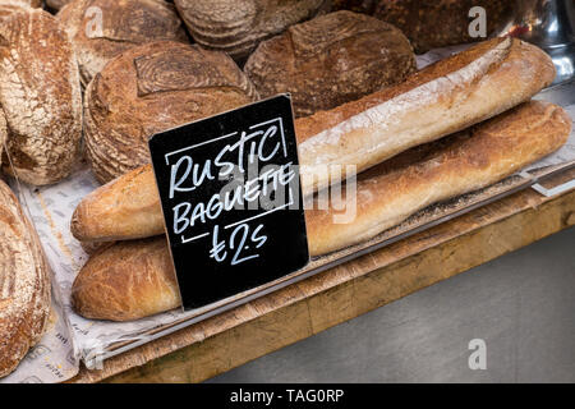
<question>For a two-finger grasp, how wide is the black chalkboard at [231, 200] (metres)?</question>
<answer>0.136 metres</answer>
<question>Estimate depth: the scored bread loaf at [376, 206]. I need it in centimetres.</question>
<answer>109.5 centimetres</answer>
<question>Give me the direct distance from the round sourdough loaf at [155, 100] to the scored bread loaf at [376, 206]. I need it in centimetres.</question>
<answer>28.8 centimetres</answer>
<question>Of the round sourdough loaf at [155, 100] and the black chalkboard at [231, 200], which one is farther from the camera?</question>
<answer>the round sourdough loaf</answer>
